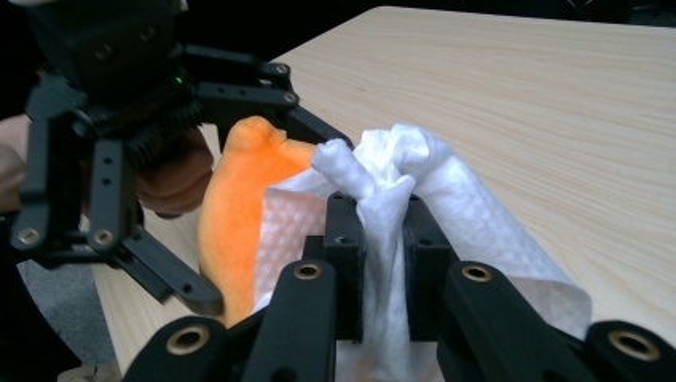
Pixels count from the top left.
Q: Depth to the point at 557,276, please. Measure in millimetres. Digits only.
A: 92
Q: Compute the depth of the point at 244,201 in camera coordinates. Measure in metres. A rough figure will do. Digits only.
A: 0.12
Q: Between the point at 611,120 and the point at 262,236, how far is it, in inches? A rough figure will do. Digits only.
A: 13
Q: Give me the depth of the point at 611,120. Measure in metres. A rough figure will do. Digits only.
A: 0.29
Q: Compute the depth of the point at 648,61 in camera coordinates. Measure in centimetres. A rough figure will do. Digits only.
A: 34
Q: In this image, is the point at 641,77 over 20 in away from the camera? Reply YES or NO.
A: NO
